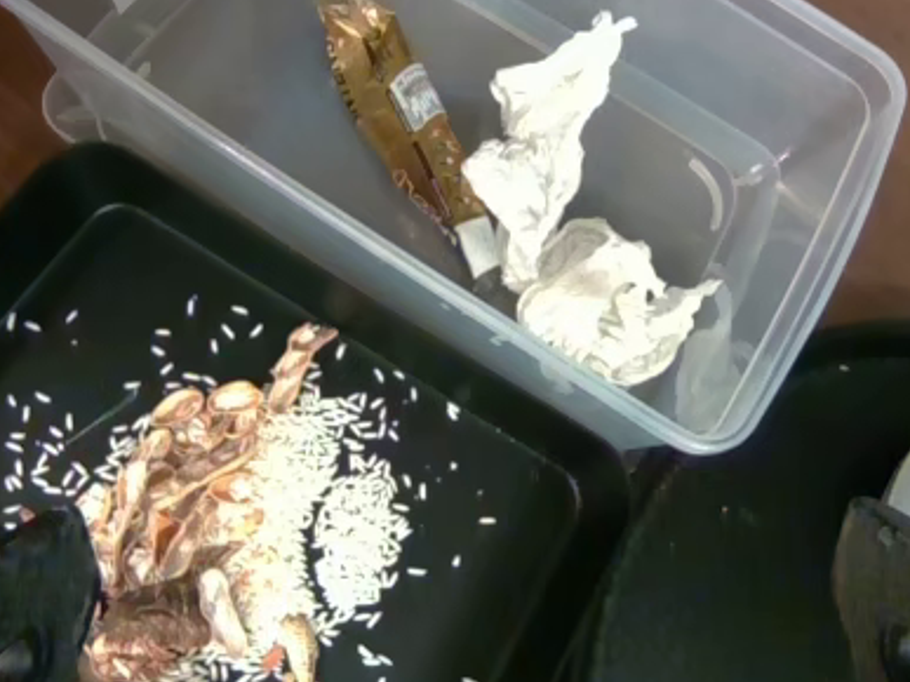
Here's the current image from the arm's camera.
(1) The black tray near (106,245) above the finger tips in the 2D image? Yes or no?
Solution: yes
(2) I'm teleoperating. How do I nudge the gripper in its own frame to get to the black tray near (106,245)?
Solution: 15.9 cm left, then 6.3 cm down, then 23.3 cm forward
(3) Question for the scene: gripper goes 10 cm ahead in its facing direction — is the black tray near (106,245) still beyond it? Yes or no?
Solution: yes
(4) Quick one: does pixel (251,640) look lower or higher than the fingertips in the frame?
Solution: lower
